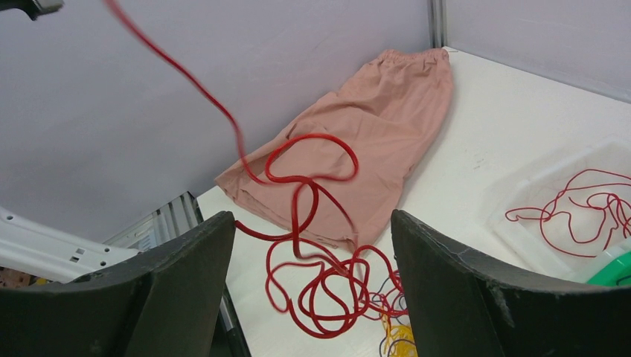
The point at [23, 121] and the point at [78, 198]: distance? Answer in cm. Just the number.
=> 17.0
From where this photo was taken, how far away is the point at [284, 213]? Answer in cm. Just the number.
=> 57.4
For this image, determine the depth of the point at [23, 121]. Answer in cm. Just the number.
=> 52.1
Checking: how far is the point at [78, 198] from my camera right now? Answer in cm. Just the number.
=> 62.7
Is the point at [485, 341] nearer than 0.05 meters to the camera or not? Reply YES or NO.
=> NO
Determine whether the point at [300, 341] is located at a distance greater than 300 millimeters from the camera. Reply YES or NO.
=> YES
